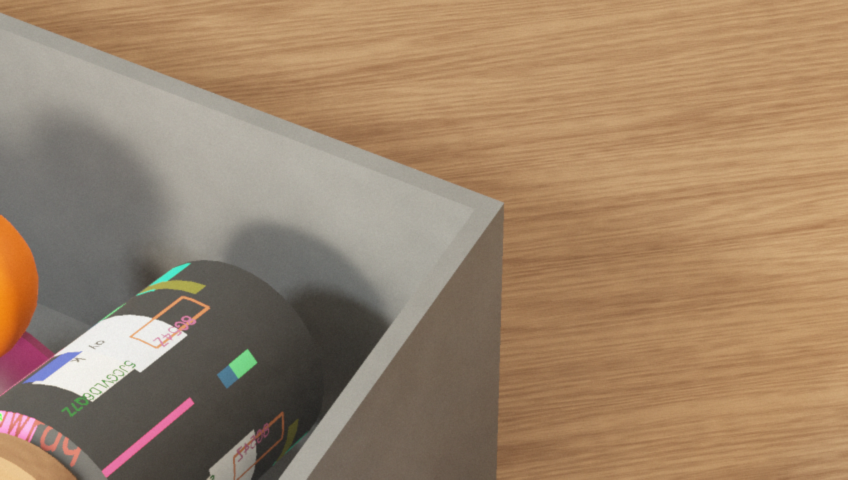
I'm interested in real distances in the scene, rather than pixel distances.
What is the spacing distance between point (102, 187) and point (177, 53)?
220 mm

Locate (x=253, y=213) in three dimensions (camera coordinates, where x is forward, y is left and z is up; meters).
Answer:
(0.740, 0.065, 0.010)

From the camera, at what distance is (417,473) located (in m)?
0.69

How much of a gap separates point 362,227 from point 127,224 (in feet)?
0.41

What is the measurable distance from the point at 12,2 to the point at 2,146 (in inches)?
9.43

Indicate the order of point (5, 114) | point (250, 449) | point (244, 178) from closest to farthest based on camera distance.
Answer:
point (250, 449) → point (244, 178) → point (5, 114)

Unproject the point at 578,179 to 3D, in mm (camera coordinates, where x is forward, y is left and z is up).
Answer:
(922, -74, 29)

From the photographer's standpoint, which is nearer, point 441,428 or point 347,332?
point 441,428

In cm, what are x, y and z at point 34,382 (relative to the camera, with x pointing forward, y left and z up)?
(63.3, 12.7, -4.7)

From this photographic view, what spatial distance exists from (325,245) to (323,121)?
229mm

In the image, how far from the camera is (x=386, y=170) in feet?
2.25

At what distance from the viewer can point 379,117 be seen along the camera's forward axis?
3.125ft

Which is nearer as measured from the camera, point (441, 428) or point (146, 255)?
point (441, 428)

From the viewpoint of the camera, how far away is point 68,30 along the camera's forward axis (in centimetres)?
100.0

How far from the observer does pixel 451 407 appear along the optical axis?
2.307 feet

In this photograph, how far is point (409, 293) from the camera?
725mm

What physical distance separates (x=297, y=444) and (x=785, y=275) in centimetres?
23.7

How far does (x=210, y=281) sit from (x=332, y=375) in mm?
114

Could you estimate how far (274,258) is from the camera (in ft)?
2.47

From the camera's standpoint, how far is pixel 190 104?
71.4cm

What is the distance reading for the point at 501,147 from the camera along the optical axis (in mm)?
937

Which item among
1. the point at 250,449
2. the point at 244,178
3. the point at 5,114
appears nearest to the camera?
the point at 250,449
